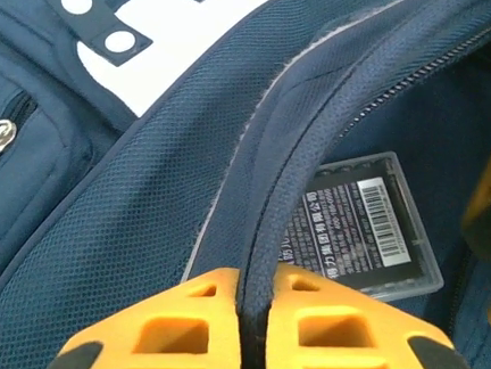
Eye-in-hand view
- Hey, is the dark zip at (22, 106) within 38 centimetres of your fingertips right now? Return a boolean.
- true
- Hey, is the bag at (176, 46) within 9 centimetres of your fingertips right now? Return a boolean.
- false
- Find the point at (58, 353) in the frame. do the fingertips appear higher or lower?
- higher
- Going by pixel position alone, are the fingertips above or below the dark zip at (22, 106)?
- below
